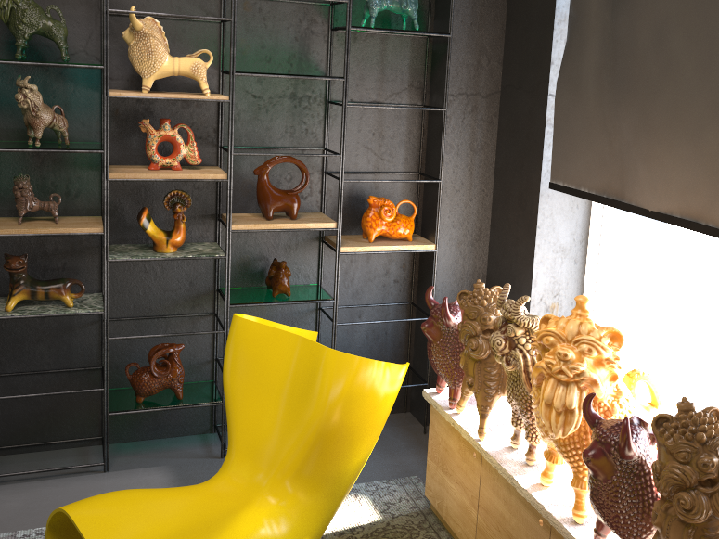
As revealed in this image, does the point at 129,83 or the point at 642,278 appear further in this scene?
the point at 642,278

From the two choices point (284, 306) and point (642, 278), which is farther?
point (642, 278)

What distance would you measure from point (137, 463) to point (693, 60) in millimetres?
2826

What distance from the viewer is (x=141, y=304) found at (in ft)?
12.5

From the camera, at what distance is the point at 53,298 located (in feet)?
11.4

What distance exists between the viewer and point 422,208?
163 inches

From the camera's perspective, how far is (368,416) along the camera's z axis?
8.92ft

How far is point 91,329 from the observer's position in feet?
12.3

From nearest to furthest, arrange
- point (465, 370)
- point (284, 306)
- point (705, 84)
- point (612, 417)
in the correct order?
point (612, 417) < point (705, 84) < point (465, 370) < point (284, 306)

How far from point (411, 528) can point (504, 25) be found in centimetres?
229

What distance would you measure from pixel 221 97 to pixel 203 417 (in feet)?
5.12

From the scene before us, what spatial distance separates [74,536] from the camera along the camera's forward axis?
2712 mm

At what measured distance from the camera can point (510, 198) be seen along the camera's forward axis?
3.87 m

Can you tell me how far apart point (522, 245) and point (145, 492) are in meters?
1.97

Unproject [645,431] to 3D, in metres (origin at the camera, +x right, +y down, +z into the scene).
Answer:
(0.74, 0.42, 2.13)

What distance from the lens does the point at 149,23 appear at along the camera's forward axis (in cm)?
333

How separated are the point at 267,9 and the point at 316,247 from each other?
44.9 inches

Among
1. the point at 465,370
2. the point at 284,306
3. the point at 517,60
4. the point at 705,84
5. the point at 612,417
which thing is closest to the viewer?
the point at 612,417

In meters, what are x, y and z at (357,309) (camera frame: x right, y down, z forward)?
(-0.01, 0.20, 4.16)

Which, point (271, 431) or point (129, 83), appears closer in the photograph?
point (271, 431)

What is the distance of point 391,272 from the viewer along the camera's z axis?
4165 mm

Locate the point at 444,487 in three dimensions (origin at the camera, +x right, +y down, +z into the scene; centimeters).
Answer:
(33, 84, 324)

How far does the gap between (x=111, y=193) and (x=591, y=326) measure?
2.26 meters
